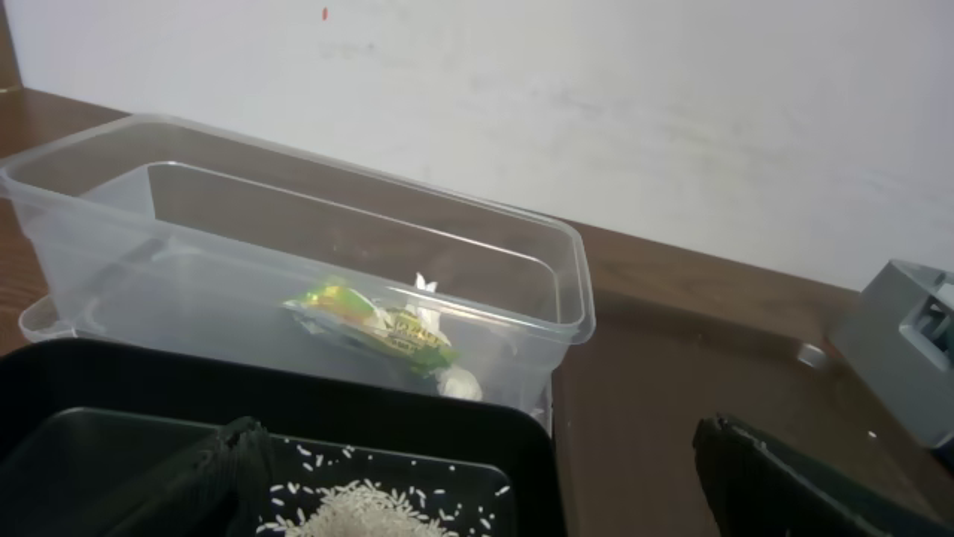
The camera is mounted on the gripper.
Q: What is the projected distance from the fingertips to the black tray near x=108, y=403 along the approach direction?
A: 12.6 centimetres
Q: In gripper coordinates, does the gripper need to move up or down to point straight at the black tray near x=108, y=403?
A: down
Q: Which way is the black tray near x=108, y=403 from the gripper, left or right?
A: left
